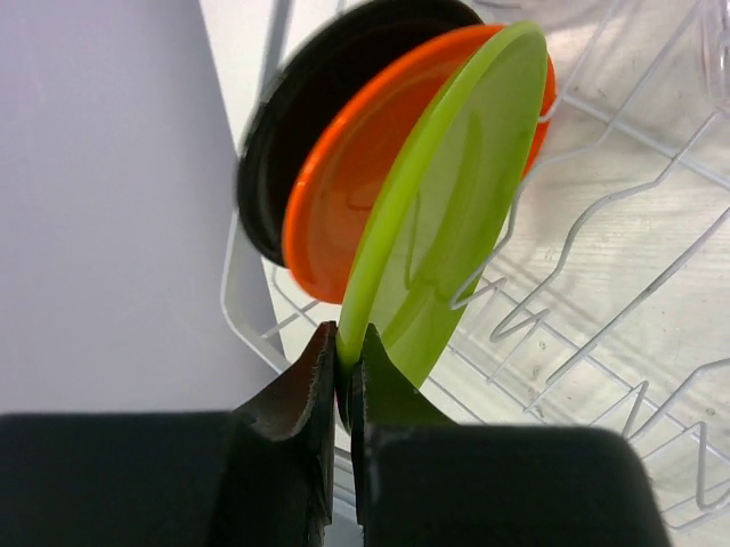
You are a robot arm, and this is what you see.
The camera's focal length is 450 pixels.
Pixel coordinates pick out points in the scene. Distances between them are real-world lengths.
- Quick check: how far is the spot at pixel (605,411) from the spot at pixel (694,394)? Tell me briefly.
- approx 5.0 cm
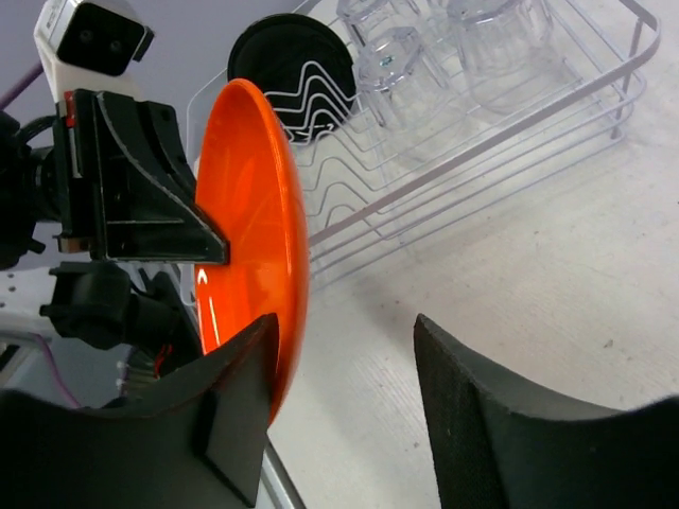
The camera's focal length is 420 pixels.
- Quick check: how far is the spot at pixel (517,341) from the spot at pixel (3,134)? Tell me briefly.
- approx 37.7 cm
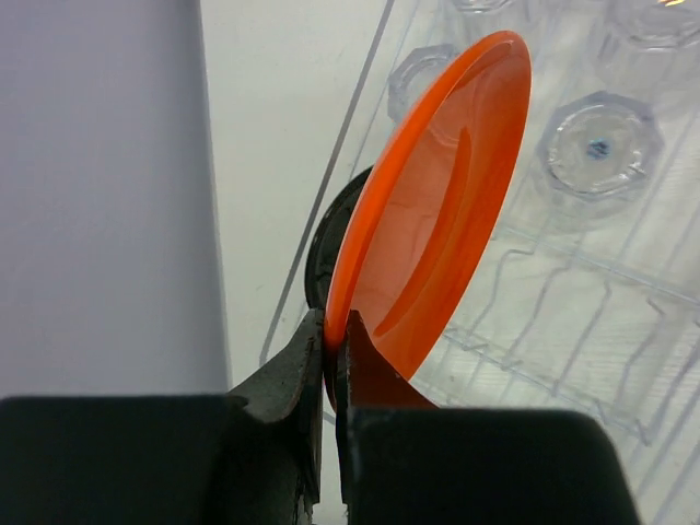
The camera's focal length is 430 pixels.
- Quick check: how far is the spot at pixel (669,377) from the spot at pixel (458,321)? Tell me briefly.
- approx 17.1 cm
